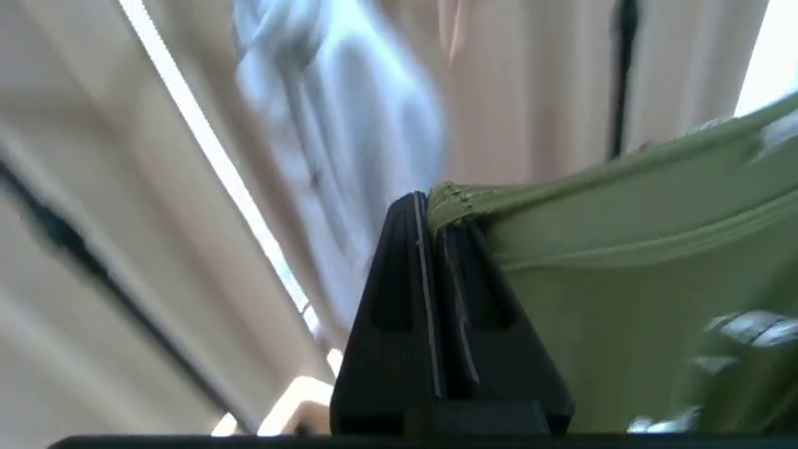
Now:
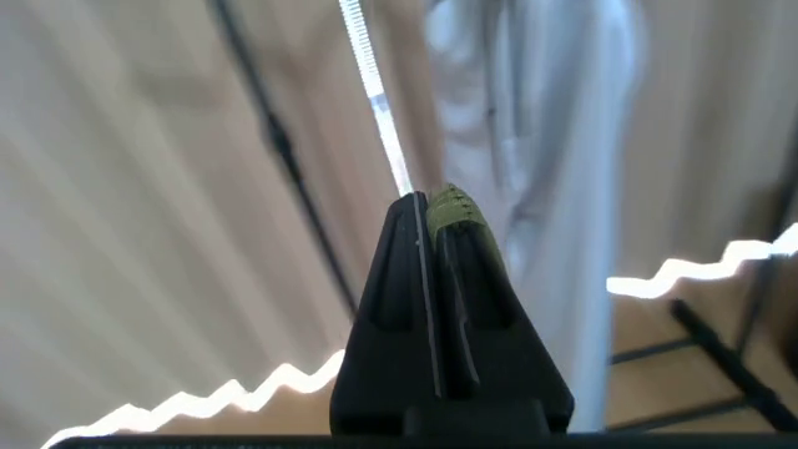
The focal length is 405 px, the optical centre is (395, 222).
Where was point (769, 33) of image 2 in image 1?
[575, 63]
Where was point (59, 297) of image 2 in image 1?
out of view
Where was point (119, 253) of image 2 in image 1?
out of view
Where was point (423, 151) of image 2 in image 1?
[269, 206]
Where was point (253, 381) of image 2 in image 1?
out of view
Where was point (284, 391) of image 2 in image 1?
out of view
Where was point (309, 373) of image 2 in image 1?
out of view
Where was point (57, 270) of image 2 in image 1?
out of view
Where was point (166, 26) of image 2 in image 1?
out of view
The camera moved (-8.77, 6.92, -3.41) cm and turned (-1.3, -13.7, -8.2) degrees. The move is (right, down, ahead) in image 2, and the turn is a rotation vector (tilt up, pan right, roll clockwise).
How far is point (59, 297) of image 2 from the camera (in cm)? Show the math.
Same point in image 1: out of view, so can't triangulate
Depth ≈ 84.0 cm
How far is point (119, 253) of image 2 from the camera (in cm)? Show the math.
Same point in image 1: out of view, so can't triangulate
Depth ≈ 79.4 cm
